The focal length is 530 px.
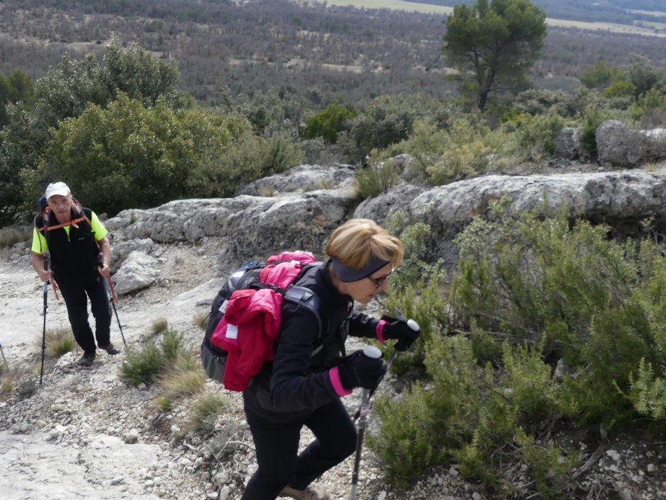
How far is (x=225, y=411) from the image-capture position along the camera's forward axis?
400 centimetres

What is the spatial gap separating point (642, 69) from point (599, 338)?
3369 centimetres

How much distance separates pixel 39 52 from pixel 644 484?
218 ft

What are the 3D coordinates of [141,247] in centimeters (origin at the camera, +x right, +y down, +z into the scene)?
(-326, -4, 891)

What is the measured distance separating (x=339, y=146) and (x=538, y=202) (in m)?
14.8

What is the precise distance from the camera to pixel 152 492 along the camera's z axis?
333 cm

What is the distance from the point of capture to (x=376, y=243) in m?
2.12

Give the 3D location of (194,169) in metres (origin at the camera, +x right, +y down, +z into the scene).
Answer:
(-3.18, -1.85, 12.10)

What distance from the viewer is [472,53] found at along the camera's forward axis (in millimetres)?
26999

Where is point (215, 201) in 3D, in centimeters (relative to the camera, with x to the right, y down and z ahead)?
(-218, -90, 975)

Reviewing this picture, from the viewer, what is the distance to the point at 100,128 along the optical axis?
39.7 feet

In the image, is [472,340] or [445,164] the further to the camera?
[445,164]

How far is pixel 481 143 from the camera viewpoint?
25.3 feet

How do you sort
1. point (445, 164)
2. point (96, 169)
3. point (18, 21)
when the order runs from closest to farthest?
point (445, 164)
point (96, 169)
point (18, 21)

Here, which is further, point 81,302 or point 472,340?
point 81,302

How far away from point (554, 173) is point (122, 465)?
6337 mm

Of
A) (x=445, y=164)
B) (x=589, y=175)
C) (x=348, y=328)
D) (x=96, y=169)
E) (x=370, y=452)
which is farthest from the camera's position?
(x=96, y=169)

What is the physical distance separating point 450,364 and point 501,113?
21.3 meters

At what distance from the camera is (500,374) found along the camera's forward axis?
3.44 metres

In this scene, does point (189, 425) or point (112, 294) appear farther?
point (112, 294)

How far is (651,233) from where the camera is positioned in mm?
5262

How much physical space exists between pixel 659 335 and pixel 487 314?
4.36 ft

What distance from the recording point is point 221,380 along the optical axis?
229 centimetres
